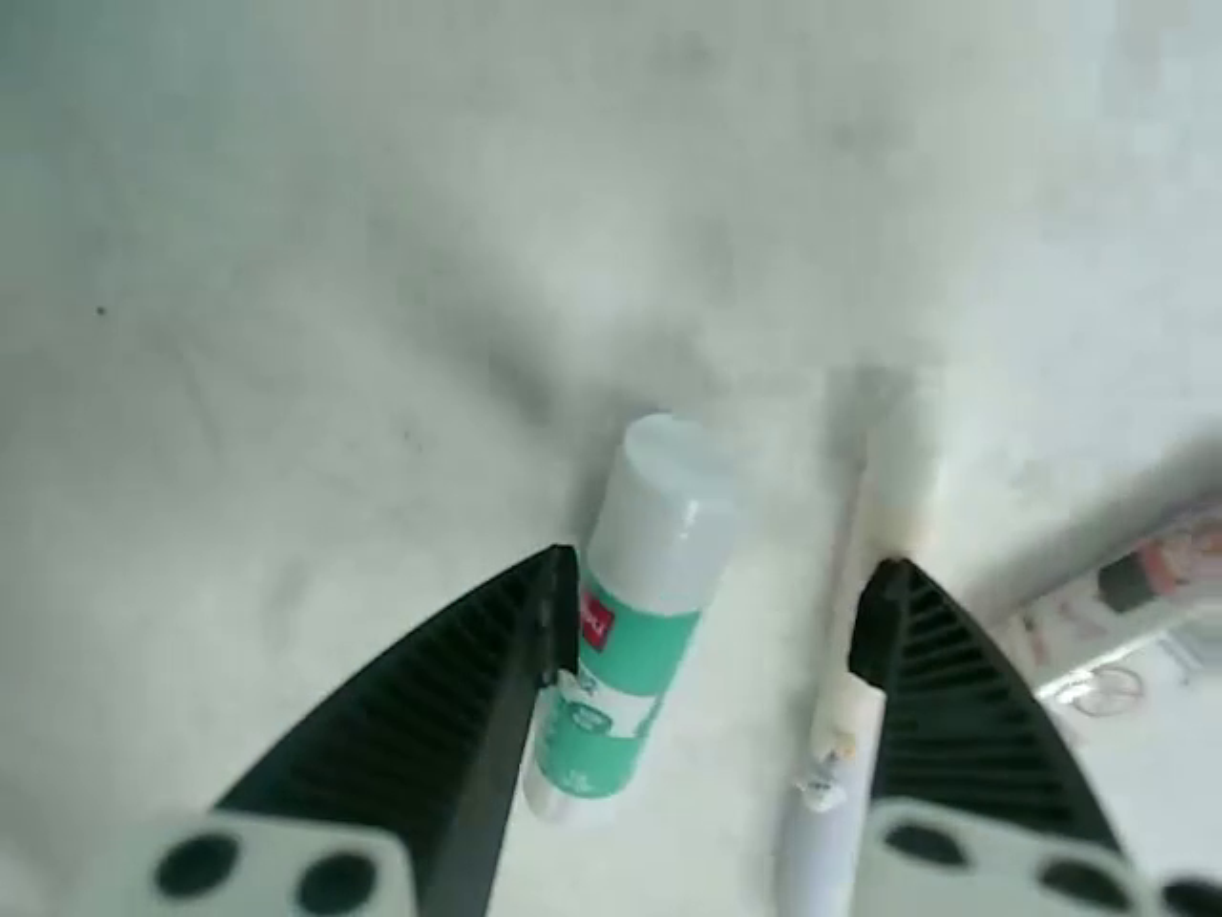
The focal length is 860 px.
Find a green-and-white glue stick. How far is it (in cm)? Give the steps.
Pixel: (655, 558)
Edge pixels: (582, 608), (687, 643)
Span in pixels = √((687 - 582)² + (643 - 608)²) = 111 px
Physical span ≈ 1.8 cm
Distance = focal length × physical span / span in pixels = 860 × 1.8 / 111 = 13.9 cm
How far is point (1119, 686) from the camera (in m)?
0.157
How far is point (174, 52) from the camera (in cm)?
12.0
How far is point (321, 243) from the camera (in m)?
0.132
